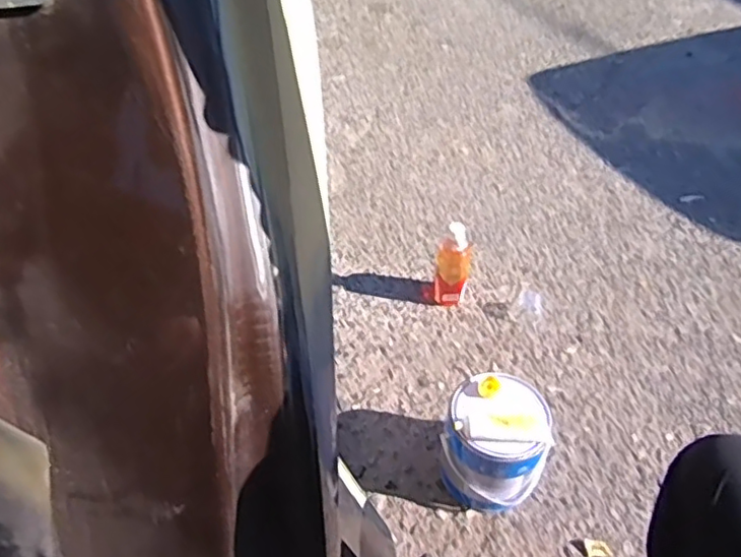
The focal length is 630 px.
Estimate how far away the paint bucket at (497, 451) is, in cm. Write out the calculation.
Edges: (497, 372), (497, 512)
Physical size ≈ 22.1 cm
Size in pixels = 512 - 372 = 140 px
Depth = focal length · physical size / size in pixels = 630 · 22.1 / 140 = 99.5 cm
